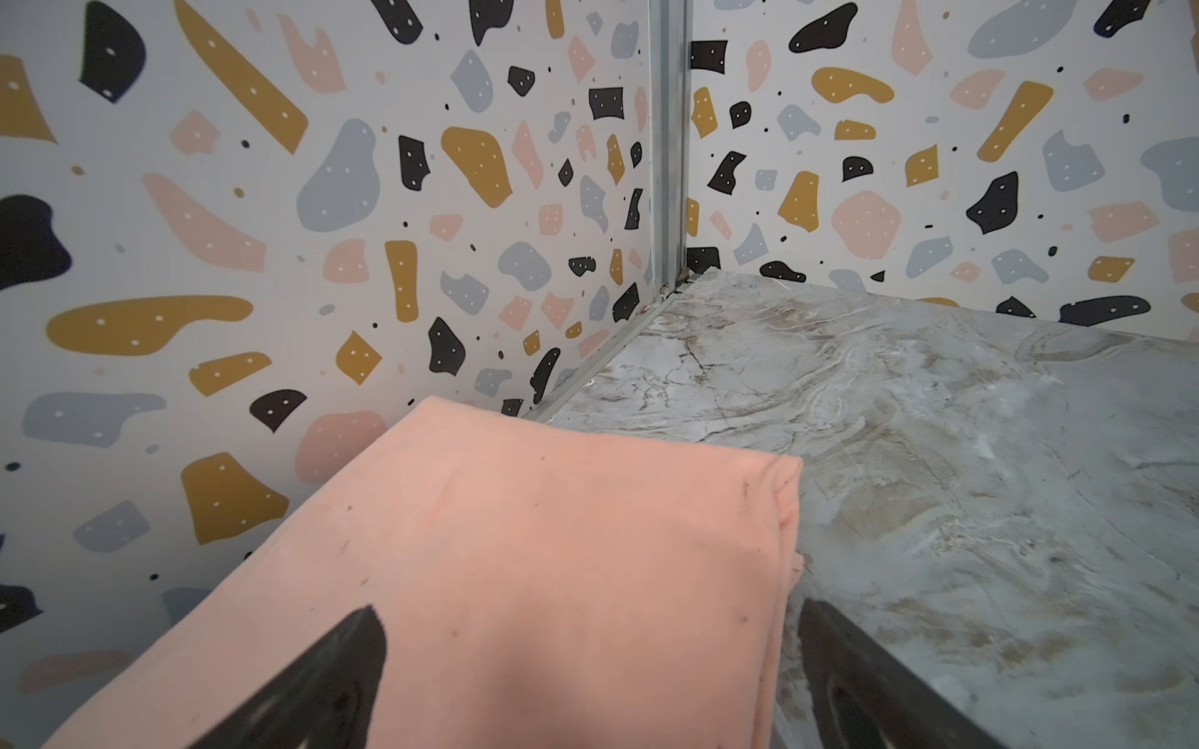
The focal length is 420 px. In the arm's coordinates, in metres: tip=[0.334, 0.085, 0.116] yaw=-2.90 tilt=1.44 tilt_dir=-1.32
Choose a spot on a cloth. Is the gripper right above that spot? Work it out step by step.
Cloth: at (576, 573)
Where the gripper would land: (602, 737)
Gap right in the picture ≈ -0.009 m
Gap up in the picture ≈ 0.048 m
Picture right, in the arm's axes = (cos(yaw), sin(yaw)) = (cos(-2.90), sin(-2.90)) = (-0.971, -0.239)
Picture up, in the arm's axes = (-sin(yaw), cos(yaw)) = (0.239, -0.971)
Move = gap right × picture right + gap up × picture up = -0.009 × (-0.971, -0.239) + 0.048 × (0.239, -0.971) = (0.020, -0.044) m
New position = tip + move = (0.334, 0.085) + (0.020, -0.044) = (0.354, 0.041) m
Length of the move = √(0.020² + (-0.044)²) = 0.048 m
Lined up (within 0.02 m)? 0.048 ≥ 0.02, so no
